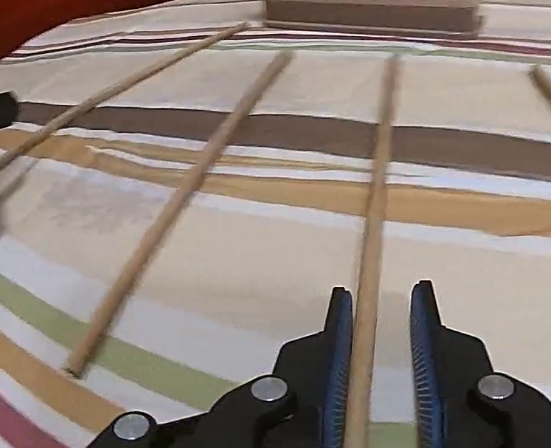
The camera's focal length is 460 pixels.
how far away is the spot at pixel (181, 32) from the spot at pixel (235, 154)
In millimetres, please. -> about 245 millimetres
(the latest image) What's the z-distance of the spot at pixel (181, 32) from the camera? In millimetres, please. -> about 394 millimetres
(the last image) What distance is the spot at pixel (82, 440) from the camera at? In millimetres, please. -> about 114 millimetres
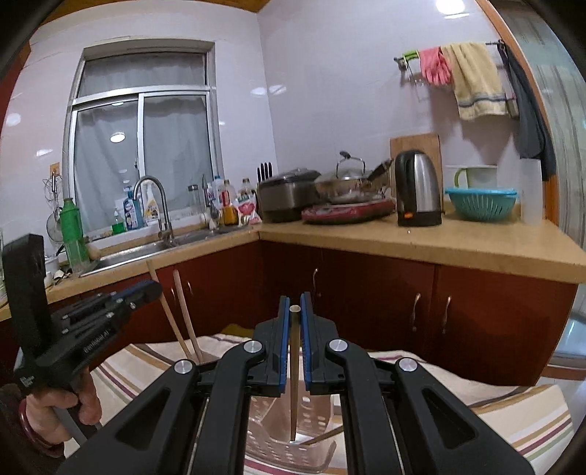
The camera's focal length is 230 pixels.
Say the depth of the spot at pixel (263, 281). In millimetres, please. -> about 987 millimetres
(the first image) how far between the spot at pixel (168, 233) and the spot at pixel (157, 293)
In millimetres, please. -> about 30 millimetres
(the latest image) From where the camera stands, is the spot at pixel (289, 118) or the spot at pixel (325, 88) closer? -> the spot at pixel (325, 88)
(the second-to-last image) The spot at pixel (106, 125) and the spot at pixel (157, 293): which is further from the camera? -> the spot at pixel (106, 125)
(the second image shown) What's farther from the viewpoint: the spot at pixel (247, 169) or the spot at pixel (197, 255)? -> the spot at pixel (247, 169)
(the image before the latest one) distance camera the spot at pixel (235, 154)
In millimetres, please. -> about 211 millimetres
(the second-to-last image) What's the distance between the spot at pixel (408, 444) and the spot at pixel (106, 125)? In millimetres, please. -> about 242 millimetres
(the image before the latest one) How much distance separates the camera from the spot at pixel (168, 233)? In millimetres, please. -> about 176 millimetres
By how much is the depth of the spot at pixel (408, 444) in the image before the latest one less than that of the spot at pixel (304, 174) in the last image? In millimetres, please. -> 924 millimetres
